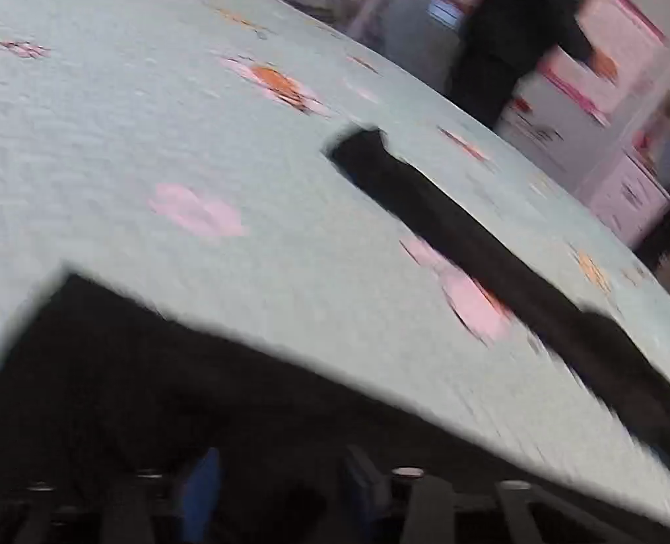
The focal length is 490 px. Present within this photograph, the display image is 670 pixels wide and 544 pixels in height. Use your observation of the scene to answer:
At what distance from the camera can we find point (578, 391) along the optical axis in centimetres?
37.7

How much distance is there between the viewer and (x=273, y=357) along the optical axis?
204 mm

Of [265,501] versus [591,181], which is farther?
[591,181]

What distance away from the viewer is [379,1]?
6.911ft

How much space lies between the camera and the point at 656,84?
1.93m

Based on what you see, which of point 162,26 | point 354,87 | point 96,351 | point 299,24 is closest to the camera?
point 96,351

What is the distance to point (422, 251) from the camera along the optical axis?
38.7cm

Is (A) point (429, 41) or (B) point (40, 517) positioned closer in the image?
(B) point (40, 517)

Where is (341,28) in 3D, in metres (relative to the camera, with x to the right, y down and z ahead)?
(0.061, -1.192, 2.201)

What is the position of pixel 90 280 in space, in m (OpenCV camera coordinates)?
(-0.097, 0.002, 0.180)

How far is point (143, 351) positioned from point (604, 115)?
2512 millimetres

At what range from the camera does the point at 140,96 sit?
33.4 centimetres

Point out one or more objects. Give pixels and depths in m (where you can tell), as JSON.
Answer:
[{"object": "light-blue quilted bedspread", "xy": [18, 165], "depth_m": 0.206}, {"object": "black long-sleeved garment", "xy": [165, 388], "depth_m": 0.161}, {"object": "person", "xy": [547, 6]}]

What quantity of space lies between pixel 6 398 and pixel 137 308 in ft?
0.22

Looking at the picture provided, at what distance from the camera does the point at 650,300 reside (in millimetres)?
1087

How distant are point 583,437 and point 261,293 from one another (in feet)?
0.87

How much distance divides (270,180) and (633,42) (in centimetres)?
241.5

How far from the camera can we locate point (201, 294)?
0.21 m
